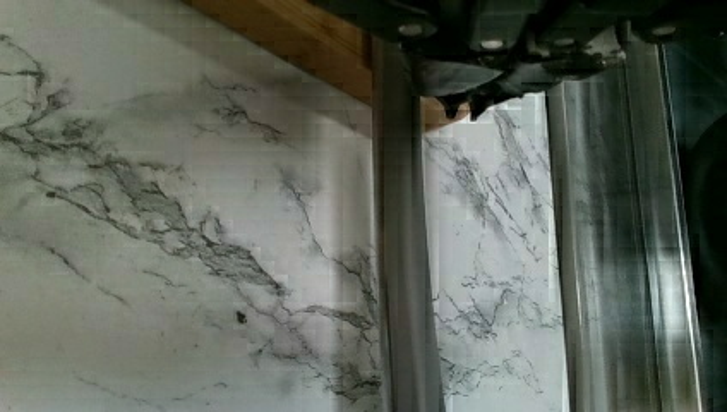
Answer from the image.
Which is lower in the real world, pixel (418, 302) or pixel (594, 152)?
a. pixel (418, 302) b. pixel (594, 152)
b. pixel (594, 152)
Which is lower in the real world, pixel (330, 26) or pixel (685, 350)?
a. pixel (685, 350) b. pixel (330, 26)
b. pixel (330, 26)
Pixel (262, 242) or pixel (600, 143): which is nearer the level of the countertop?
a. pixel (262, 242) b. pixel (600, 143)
a. pixel (262, 242)
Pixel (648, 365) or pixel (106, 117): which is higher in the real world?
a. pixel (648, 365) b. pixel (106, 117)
a. pixel (648, 365)
